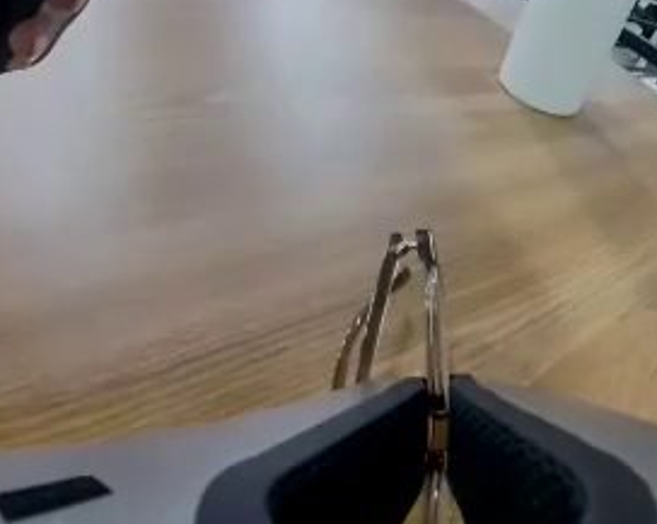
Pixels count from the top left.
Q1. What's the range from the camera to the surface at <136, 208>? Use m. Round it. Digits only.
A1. 0.19

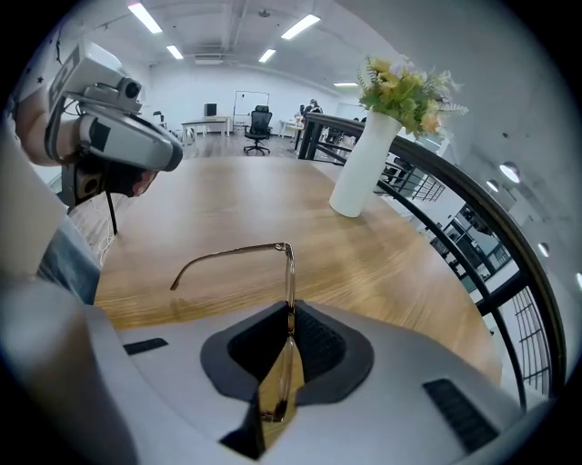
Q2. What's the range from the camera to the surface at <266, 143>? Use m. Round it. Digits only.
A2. 3.91

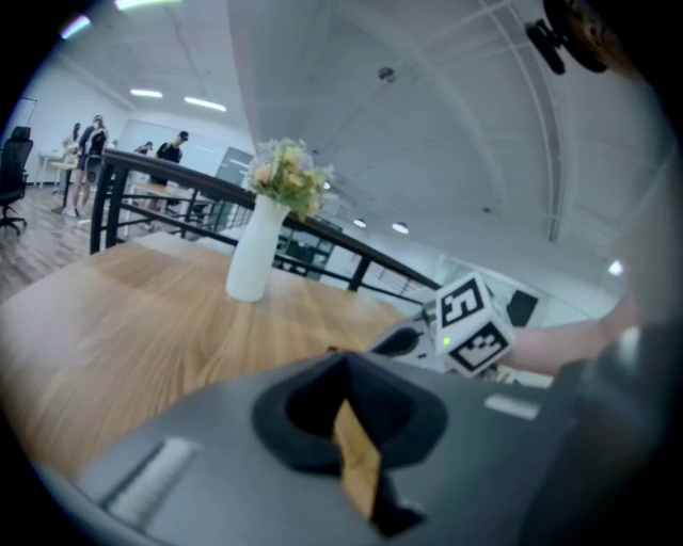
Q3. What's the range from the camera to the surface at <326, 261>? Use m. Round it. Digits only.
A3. 6.14

